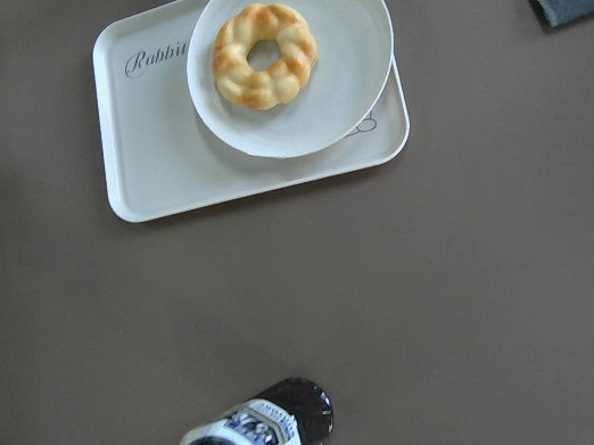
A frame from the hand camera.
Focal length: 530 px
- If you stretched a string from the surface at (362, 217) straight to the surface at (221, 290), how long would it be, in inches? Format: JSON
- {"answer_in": 6.0}
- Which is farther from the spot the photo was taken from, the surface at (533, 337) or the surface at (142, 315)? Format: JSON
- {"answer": "surface at (142, 315)"}
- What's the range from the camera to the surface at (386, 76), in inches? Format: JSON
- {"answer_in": 17.8}
